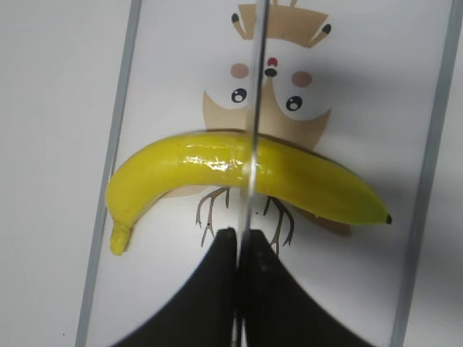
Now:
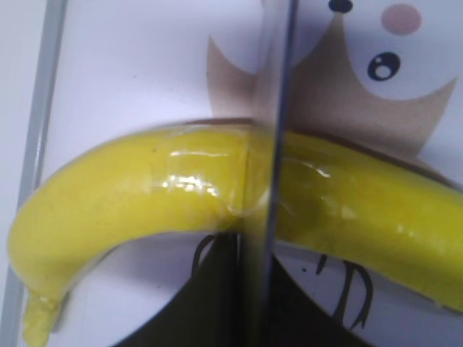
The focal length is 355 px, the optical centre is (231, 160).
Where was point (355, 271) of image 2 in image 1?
[284, 213]
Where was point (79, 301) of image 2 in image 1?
[139, 231]
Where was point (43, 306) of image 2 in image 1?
[122, 229]
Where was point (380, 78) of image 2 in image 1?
[292, 109]
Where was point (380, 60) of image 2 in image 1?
[292, 100]
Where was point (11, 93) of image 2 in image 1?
[105, 122]
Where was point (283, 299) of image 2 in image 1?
on the gripper
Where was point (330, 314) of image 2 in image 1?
[271, 238]
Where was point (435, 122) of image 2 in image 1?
[322, 131]
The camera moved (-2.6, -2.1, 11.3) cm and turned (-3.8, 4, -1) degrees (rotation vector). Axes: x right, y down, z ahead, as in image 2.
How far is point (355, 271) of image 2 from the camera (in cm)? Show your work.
Match in image 1: (284, 213)
Lens distortion: small
Corrected for the turn = (284, 213) rotated by (3.8, -4, 1) degrees = (258, 189)
Shift in x = 258 - 355 = -97 px
Pixels from centre = 258 - 231 = 27 px
Depth = (focal length * move right - pixels from centre * move ahead) / shift = (355 * (-2.6) - 27 * 11.3) / (-97) = (-923 - 305.1) / (-97) = -1228.1 / (-97) = 12.7 cm
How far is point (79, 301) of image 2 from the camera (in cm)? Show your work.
Match in image 1: (139, 231)
Lens distortion: small
Corrected for the turn = (139, 231) rotated by (3.8, -4, 1) degrees = (112, 206)
Shift in y = 206 - 301 = -95 px
Pixels from centre = 206 - 160 = 46 px
Depth = (focal length * move down - pixels from centre * move ahead) / shift = (355 * (-2.1) - 46 * 11.3) / (-95) = (-745.5 - 519.8) / (-95) = -1265.3 / (-95) = 13.3 cm
